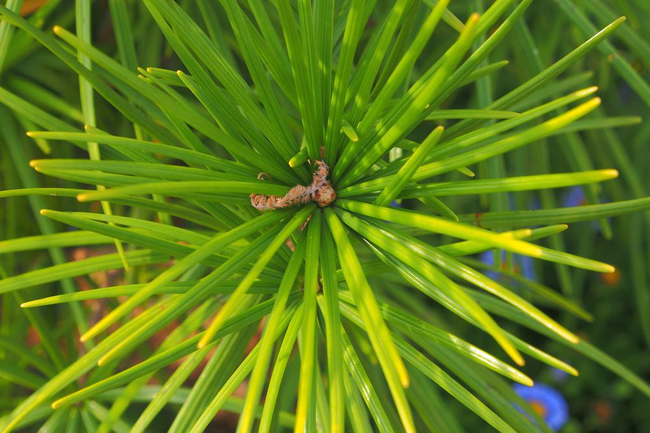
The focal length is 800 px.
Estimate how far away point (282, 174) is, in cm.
20.6
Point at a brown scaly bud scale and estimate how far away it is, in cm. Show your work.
Location: (299, 192)
Edge pixels: (251, 204), (331, 184)
Span in pixels = sqrt((331 - 251)^2 + (204 - 184)^2) = 82 px
Real span ≈ 2.1 cm
Distance = focal length * real span / span in pixels = 800 * 2.1 / 82 = 20.5 cm
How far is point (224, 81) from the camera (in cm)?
20.0
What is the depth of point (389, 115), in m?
0.199
